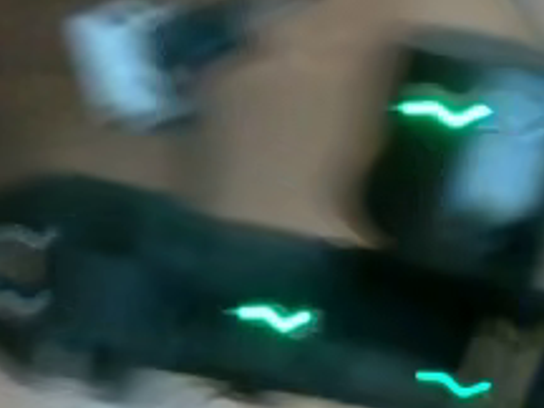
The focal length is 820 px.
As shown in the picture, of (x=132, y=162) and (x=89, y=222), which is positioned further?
(x=132, y=162)

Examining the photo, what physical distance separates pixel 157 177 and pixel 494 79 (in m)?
0.294

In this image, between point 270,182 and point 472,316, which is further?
point 270,182

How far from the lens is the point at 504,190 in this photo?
23.8cm

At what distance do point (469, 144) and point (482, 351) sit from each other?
63 millimetres

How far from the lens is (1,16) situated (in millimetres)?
360

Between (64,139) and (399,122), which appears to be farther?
(64,139)

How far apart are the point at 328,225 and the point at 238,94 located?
0.765 feet

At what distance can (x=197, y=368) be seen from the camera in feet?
0.862

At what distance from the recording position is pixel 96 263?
237mm

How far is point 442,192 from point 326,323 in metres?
0.054

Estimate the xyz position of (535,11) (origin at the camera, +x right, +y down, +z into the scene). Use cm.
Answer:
(24.0, -17.8, 81.6)

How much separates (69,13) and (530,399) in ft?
0.942

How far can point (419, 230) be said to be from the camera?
246 millimetres

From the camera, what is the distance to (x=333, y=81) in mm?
768

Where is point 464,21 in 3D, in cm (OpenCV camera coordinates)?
(18.2, -17.6, 84.1)

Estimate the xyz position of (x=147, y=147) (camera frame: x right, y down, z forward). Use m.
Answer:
(-0.075, -0.033, 0.480)

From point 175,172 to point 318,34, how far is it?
26.3 cm

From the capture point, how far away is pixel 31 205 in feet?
0.785

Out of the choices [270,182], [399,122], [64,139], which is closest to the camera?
[399,122]

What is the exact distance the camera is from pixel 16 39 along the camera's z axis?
14.57 inches

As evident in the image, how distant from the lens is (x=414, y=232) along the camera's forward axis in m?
0.246

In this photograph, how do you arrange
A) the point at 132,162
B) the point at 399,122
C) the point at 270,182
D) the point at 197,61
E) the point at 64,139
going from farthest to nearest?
the point at 270,182 > the point at 132,162 > the point at 64,139 > the point at 197,61 > the point at 399,122
